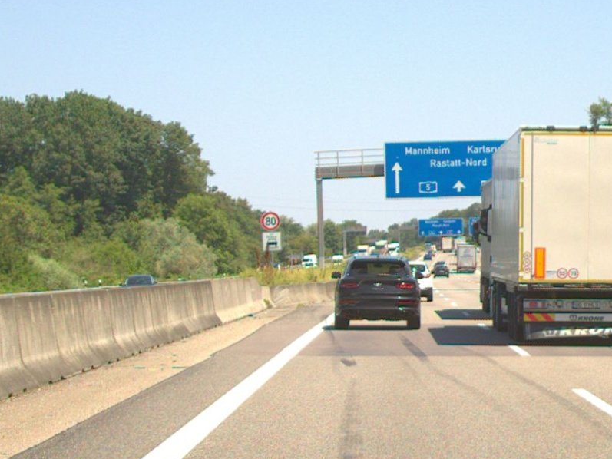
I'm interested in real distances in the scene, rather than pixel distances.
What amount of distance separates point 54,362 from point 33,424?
8.00 m

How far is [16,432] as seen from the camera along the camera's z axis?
2369 cm

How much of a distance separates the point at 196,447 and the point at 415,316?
38666 mm

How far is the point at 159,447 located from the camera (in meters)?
21.2

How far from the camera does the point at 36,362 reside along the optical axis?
31.7 m

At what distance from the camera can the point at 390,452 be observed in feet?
69.3

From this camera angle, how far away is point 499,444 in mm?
21882

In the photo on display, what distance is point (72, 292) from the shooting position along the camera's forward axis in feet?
118

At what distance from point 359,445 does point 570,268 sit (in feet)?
85.4

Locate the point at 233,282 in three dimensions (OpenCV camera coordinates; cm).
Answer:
(-184, 134, 6696)

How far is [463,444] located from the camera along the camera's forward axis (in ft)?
72.0

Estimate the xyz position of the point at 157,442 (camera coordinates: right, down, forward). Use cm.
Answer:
(-125, 178, 2214)

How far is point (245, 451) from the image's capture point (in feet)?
69.3

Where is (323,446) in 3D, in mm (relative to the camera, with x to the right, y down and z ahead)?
(141, 1756, 21438)

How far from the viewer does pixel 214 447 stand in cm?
2129

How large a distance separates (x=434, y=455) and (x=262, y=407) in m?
7.12
